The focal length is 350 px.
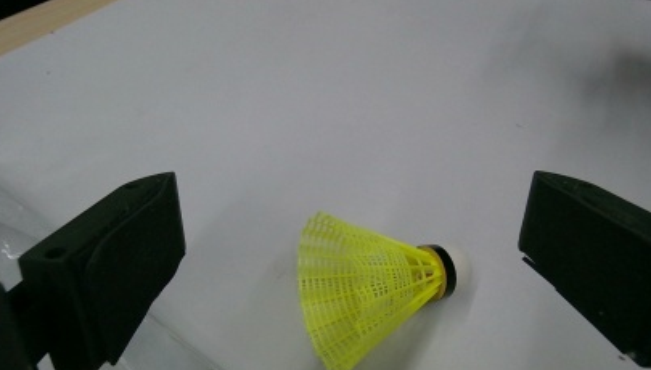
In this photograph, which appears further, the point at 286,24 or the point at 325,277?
the point at 286,24

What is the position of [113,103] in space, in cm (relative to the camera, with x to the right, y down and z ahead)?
(-15.2, -5.8, 25.1)

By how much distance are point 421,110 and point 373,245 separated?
0.488ft

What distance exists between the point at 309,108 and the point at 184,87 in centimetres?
9.7

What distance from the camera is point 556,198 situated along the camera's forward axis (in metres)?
0.08

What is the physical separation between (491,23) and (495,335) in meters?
0.30

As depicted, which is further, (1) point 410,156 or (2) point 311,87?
(2) point 311,87

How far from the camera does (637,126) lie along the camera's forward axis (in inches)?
10.37

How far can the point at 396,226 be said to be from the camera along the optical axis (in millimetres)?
202

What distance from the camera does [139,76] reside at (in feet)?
0.89

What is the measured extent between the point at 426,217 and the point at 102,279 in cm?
17.5

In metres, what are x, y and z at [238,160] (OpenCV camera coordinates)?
(-0.056, -0.016, 0.226)

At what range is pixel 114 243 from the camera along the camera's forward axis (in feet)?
0.22

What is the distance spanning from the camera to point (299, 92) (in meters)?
0.27

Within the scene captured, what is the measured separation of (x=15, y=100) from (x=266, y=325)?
0.24 metres

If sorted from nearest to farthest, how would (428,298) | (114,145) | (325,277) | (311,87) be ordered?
1. (428,298)
2. (325,277)
3. (114,145)
4. (311,87)

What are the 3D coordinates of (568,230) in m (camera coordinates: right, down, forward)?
(0.055, 0.010, 0.077)

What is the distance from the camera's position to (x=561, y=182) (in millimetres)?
81

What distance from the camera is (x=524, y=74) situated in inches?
11.63

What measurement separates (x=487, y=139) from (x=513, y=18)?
18.9 centimetres

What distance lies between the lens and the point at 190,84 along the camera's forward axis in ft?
0.88

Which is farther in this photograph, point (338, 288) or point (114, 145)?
point (114, 145)

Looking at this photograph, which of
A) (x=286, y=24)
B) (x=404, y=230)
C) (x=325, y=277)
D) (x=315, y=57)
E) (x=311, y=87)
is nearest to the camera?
(x=325, y=277)
